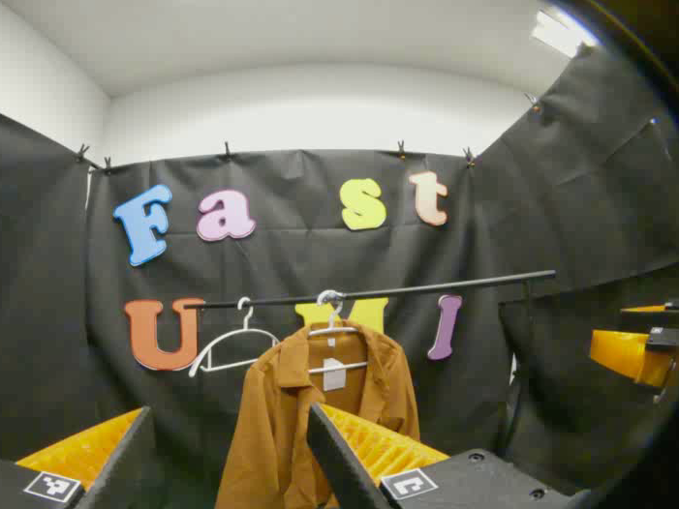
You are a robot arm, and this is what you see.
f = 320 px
### What's the camera depth reading for the black rail seen at (x=397, y=291)?
Looks like 59.4 cm.

### The brown shirt seen at (x=283, y=425) is how far from the camera?
Around 52.8 cm.

### Hey, which is nearer the camera, the surface at (x=127, y=134) or the surface at (x=169, y=304)?
Closer: the surface at (x=169, y=304)

### Out of the surface at (x=159, y=100) and the surface at (x=20, y=151), which one is the farther away?
The surface at (x=159, y=100), I'd say.

